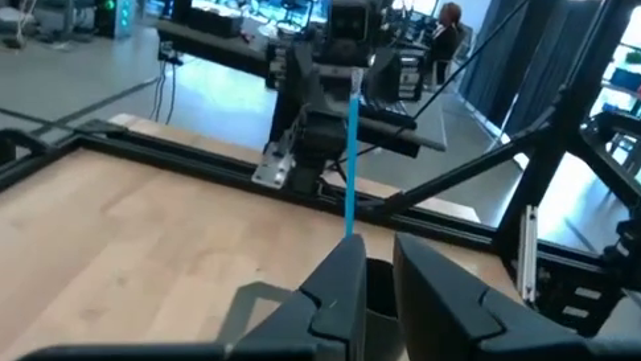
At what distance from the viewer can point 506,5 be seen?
4638mm

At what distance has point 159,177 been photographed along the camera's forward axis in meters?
0.683

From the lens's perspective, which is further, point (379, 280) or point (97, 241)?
point (97, 241)

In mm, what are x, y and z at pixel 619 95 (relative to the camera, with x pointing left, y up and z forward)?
(-2931, 829, 4040)

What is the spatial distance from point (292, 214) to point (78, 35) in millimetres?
4838

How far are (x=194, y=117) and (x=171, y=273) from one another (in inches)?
106.55

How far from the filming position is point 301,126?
68.5 cm

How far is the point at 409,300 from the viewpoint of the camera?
3.54 inches

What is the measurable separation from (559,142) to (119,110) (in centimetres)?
309.1

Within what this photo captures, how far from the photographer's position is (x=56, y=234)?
50.6 cm

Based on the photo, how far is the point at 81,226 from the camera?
20.93 inches

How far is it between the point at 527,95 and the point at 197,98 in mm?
3390

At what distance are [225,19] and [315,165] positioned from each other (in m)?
0.590

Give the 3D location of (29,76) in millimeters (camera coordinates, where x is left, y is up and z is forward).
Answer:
(2188, 788, 3266)

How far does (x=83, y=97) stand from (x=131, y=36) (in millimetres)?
2284

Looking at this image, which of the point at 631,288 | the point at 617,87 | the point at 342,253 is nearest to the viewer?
the point at 342,253

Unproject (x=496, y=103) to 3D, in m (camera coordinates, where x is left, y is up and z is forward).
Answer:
(-2.069, 0.902, 4.933)

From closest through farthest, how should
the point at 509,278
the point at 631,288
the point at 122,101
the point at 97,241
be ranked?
1. the point at 97,241
2. the point at 509,278
3. the point at 631,288
4. the point at 122,101

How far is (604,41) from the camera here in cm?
57.7

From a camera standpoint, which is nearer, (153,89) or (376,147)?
(376,147)

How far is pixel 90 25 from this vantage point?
15.280ft

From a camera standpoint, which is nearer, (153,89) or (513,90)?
(153,89)

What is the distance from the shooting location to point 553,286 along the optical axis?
74.2cm
